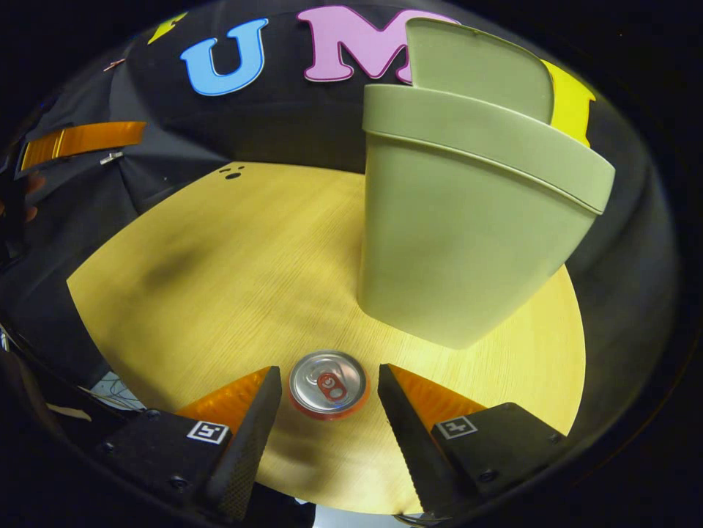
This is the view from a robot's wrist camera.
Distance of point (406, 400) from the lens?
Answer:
9.7cm
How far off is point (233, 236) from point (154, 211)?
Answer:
36.6cm
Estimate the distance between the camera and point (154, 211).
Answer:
48.4cm
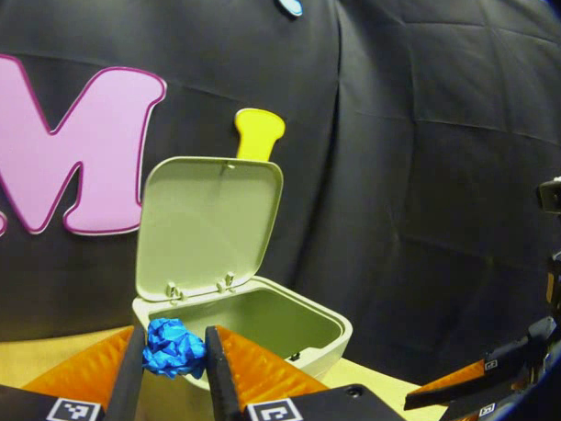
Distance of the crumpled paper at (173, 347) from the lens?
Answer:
12.6cm
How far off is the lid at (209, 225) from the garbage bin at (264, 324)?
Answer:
18.0cm
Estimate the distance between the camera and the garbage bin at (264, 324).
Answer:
38.5cm
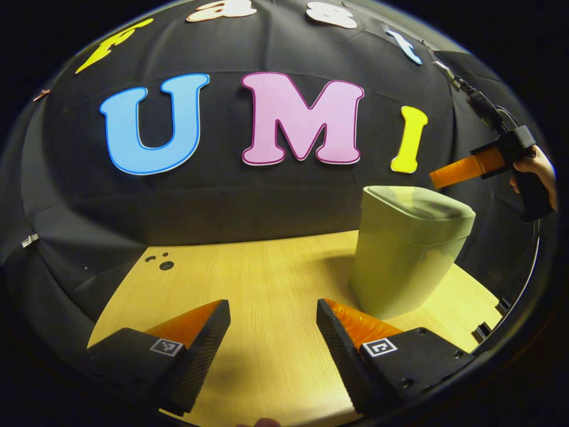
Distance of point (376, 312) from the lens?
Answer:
31.8cm
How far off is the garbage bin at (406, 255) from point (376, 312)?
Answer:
17.7cm
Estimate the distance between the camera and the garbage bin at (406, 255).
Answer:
24.7cm
